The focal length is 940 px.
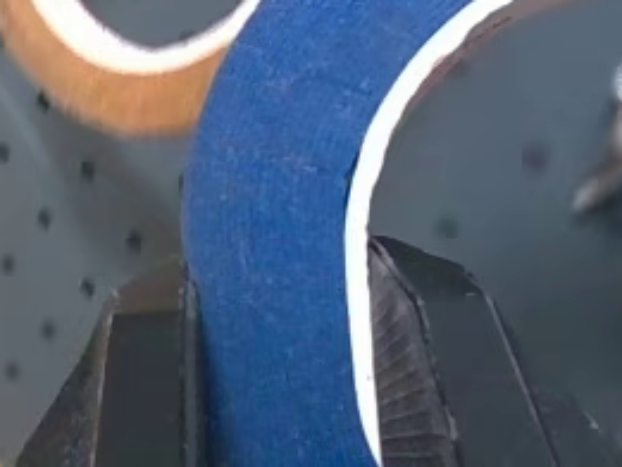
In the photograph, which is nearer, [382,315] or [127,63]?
[382,315]

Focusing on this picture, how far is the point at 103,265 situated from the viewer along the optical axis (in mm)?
234

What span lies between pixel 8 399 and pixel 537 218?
0.170 metres

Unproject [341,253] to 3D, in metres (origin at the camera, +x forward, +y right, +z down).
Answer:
(0.091, 0.003, 0.002)

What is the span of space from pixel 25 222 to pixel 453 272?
185 mm

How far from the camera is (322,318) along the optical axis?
0.289 feet

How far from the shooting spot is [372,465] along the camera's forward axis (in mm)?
84

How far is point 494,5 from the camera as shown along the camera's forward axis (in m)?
0.096

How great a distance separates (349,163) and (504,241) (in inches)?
3.33

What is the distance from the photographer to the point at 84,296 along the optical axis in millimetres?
242

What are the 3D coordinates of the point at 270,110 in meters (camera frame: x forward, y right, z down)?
(0.094, -0.004, -0.012)

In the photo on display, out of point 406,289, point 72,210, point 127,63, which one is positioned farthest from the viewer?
point 72,210

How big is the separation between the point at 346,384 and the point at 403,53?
0.034m

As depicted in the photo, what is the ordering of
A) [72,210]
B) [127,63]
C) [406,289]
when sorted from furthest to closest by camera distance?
[72,210], [127,63], [406,289]

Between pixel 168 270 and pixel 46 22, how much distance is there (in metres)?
0.101

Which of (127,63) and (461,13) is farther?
(127,63)

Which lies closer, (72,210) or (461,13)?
(461,13)

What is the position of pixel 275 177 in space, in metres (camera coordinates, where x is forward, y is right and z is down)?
(0.092, -0.004, -0.005)

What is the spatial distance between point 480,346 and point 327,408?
1.5 centimetres

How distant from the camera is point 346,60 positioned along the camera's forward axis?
0.095m

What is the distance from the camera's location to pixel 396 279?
3.49 inches

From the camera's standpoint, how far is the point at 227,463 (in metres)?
0.084

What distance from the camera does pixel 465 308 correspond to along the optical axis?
84 mm
